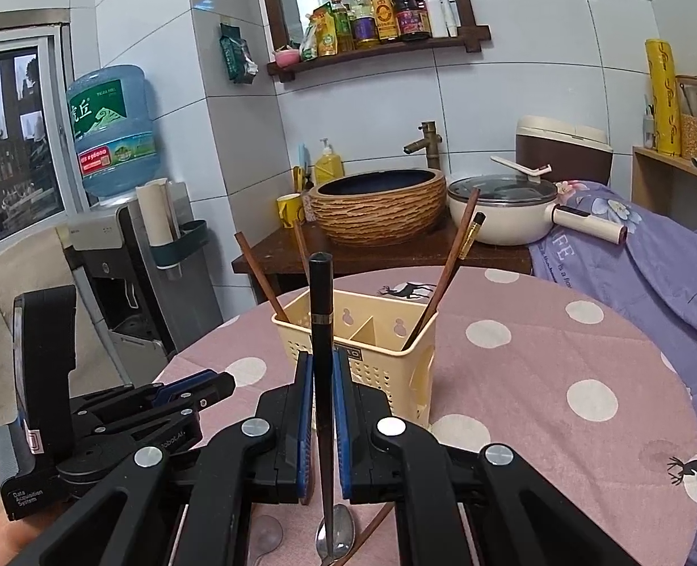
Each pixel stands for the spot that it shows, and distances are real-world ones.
How far is the point at 127,356 away from the point at 510,270? -> 1.211 metres.
What's the depth of the point at 418,465 in this frame? -> 0.068 metres.
Along the viewing direction, how far away is the point at 219,220? -> 1.001 metres.
For my depth test, please say which of the point at 127,356 and the point at 229,12 is the farther object. -> The point at 127,356.
Report the depth value at the point at 510,270. -> 0.714 metres.
If I drew a straight line from the point at 418,465 to the point at 271,42, how long would it be? -> 1.387 metres.
Which one's further back, the point at 184,457 or the point at 271,42? -> The point at 271,42.
How far would I have to move to get from the point at 184,457 to the point at 219,220 in a straight line? -> 1.020 metres.
